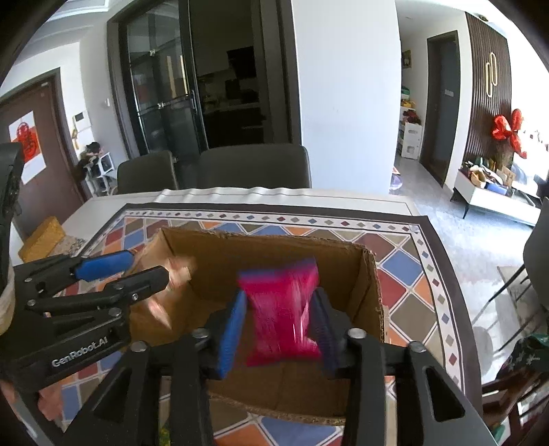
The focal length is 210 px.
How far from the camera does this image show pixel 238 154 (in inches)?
24.23

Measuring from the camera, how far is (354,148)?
115.6cm

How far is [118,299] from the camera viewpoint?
0.297ft

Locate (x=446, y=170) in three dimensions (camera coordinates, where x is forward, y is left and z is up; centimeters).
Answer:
(191.6, -211.6, 81.8)

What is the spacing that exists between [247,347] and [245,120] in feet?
10.978

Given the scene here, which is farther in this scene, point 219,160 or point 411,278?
point 219,160

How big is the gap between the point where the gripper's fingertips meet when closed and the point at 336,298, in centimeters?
12.5

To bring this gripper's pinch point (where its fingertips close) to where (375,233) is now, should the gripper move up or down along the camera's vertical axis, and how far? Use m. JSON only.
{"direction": "up", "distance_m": 0.042}

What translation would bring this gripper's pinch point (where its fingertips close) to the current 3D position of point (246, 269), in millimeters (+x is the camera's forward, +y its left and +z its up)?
(98, 34, 1)

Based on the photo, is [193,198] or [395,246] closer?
[395,246]

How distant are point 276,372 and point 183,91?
1.725 metres

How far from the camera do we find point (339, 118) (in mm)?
1053

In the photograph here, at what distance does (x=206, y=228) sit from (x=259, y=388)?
1.195 ft

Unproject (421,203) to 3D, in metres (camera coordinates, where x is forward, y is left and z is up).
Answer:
(1.790, -1.485, 0.335)

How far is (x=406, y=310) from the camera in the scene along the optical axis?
0.269 metres

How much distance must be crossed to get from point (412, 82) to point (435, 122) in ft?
2.976

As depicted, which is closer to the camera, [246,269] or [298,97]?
[246,269]

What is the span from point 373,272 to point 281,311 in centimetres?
8.8

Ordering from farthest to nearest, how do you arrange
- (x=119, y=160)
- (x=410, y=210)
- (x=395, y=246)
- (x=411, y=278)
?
(x=119, y=160)
(x=410, y=210)
(x=395, y=246)
(x=411, y=278)

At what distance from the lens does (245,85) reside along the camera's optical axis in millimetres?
2749

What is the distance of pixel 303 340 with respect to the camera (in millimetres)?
109

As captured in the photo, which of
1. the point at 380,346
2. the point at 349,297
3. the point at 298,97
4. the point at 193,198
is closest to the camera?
the point at 380,346

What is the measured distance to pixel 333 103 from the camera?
3.283 feet

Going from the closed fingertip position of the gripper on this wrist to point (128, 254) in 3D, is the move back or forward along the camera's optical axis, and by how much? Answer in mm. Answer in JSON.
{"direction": "forward", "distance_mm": 33}

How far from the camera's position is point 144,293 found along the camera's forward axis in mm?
116

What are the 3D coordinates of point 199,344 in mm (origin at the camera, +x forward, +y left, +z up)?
(67, 29, -40)

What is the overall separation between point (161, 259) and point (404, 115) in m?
3.809
